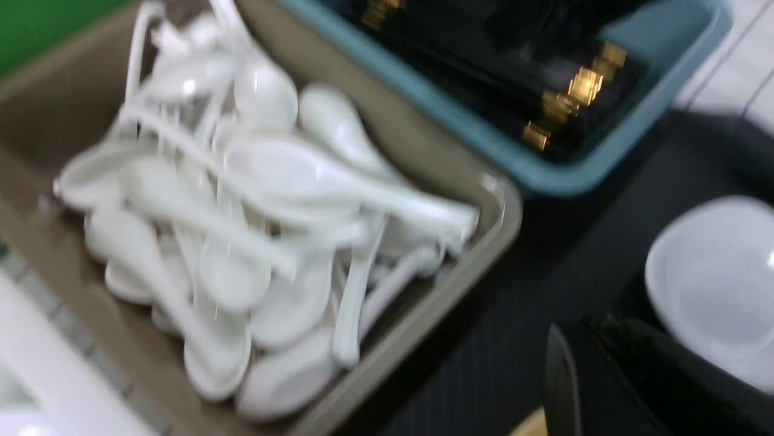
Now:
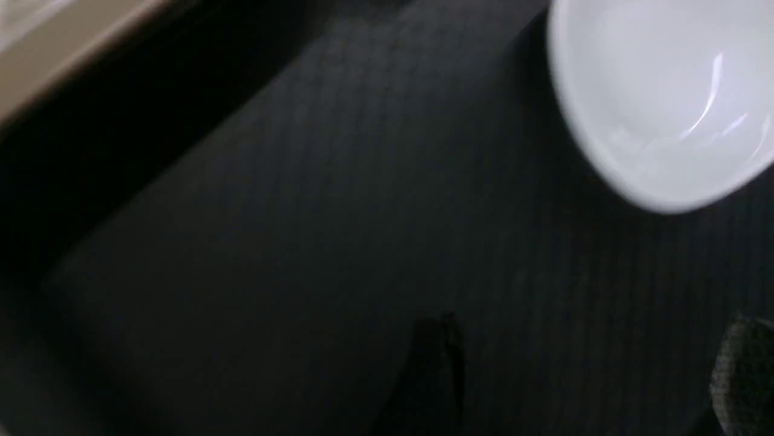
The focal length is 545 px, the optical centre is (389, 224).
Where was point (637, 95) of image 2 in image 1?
[742, 313]
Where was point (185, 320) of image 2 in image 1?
out of view
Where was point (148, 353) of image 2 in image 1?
out of view
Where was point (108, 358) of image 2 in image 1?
out of view
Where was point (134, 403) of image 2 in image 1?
out of view
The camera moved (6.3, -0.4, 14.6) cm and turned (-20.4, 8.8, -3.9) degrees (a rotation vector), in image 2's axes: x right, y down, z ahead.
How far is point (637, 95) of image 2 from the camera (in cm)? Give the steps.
Match in image 1: (742, 313)
Lens distortion: small
Corrected for the turn = (742, 313) rotated by (20.4, -8.8, 3.9) degrees = (633, 137)
Shift in y = 137 - 95 = 42 px
Pixels from centre = 137 - 224 = -87 px
Depth = (focal length × move down - pixels from centre × move ahead) / shift = (545 × (-0.4) - (-87) × 14.6) / 42 = (-218 - (-1270.2)) / 42 = 1052.2 / 42 = 25.1 cm
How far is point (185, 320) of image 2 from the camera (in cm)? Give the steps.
Match in image 1: out of view, so can't triangulate
Estimated depth ≈ 22.8 cm
